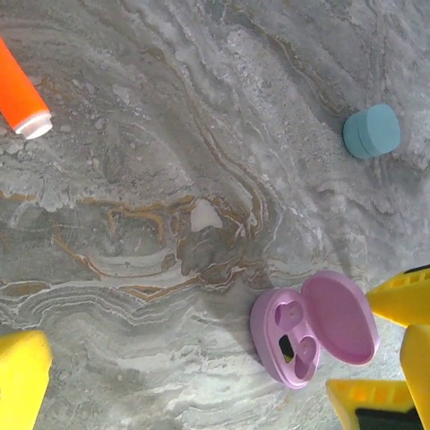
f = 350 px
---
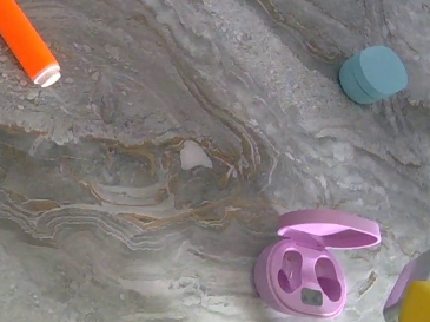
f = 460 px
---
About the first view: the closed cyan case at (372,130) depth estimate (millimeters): 279
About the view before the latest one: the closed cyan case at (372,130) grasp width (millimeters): 38
